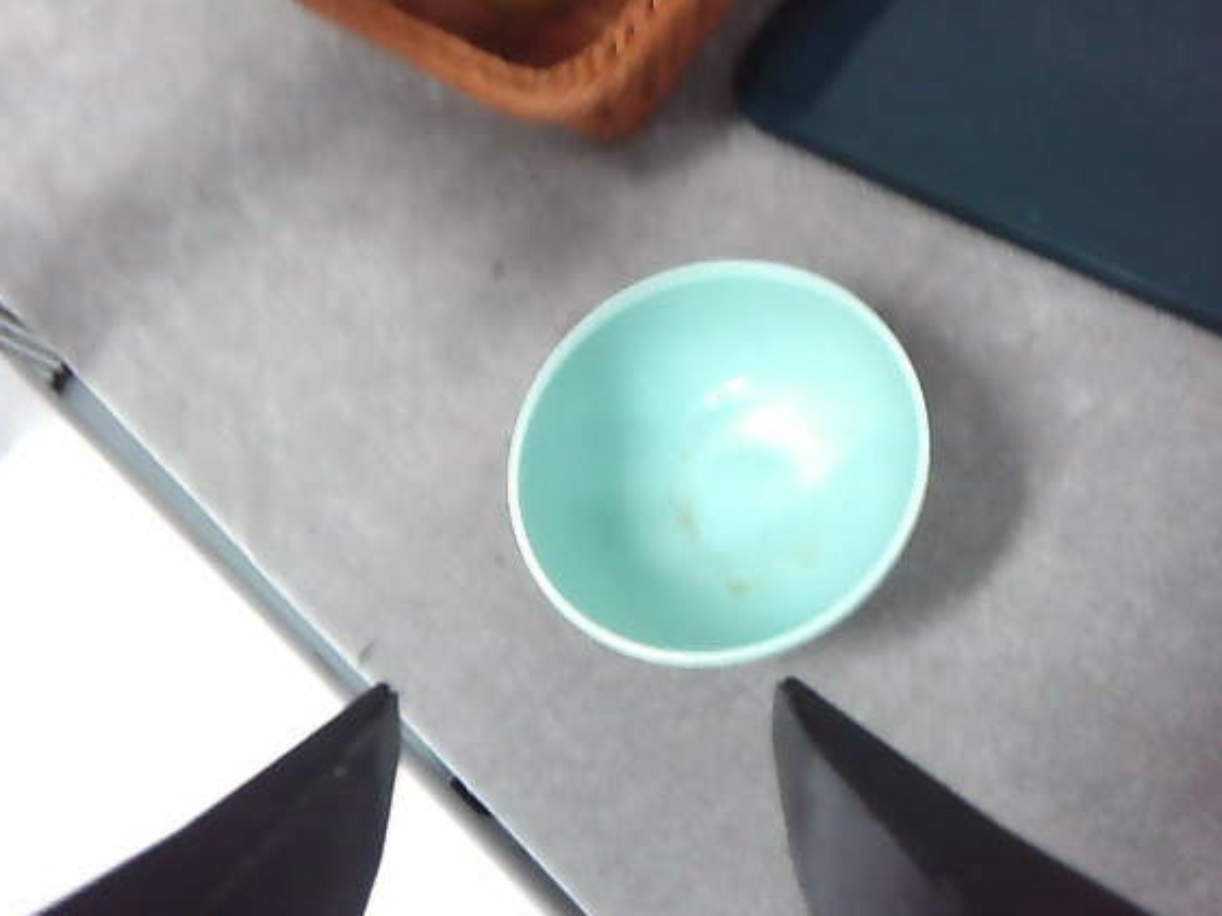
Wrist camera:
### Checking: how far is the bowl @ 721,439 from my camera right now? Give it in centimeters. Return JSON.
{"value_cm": 33.5}

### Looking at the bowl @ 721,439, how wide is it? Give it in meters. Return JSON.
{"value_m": 0.124}

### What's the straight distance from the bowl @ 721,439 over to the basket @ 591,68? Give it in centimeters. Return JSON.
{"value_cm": 13.1}

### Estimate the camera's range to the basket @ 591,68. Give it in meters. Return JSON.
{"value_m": 0.327}

